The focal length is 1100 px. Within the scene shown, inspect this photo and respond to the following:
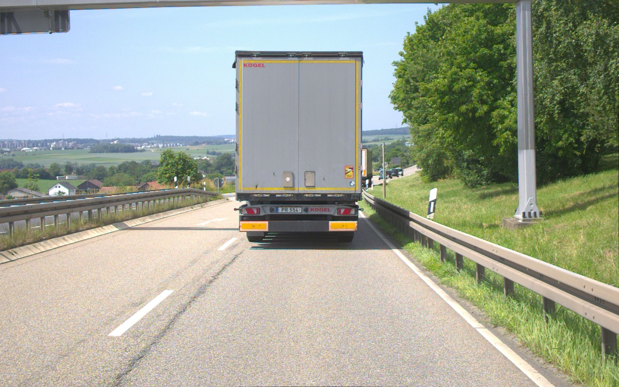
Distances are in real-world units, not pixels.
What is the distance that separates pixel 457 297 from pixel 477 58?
1283 inches

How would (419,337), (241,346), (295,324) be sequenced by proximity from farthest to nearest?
1. (295,324)
2. (419,337)
3. (241,346)

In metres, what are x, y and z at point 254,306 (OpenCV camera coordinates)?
(-0.62, 1.35, 12.86)

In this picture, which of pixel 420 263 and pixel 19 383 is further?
pixel 420 263

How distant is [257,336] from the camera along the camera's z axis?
10525mm

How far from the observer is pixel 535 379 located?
836 cm

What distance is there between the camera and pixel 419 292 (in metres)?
14.6

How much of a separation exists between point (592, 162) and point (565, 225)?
20.7m

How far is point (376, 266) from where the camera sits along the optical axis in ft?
60.7

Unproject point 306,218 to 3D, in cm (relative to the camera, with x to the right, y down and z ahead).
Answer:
(-3, 63, 2434)

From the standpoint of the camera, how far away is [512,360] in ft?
30.1

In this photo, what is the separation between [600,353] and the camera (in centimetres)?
819

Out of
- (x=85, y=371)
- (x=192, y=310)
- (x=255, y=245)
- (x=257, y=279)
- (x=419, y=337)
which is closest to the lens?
(x=85, y=371)

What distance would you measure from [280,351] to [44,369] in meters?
2.06

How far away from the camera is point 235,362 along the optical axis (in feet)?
29.5

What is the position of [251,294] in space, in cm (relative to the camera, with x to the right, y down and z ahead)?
(-72, 134, 1419)

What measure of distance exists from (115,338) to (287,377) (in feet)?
8.19

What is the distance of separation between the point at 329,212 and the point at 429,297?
787 cm

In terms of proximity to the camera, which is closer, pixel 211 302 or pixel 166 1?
pixel 211 302

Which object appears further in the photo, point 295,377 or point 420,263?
point 420,263

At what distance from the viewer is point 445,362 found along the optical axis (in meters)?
9.19

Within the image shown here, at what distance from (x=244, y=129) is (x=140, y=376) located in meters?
12.9

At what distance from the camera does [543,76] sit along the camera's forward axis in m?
31.5
